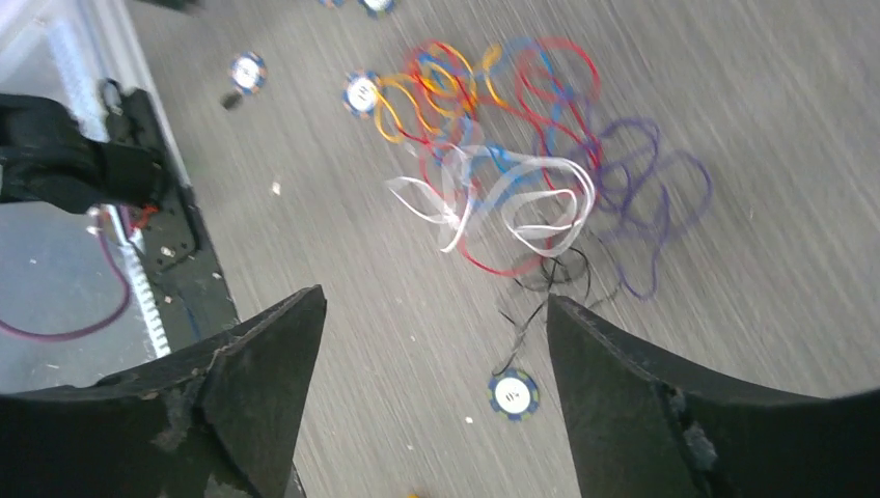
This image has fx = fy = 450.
Q: Does nudging the small round chip @ (248, 66) toward the left edge of the picture mean closing in on the poker chip @ (512, 386) sideways?
A: no
Q: If the small round chip @ (248, 66) were nudged slightly leftward in the image, would it get farther sideways from the poker chip @ (512, 386)?
A: yes
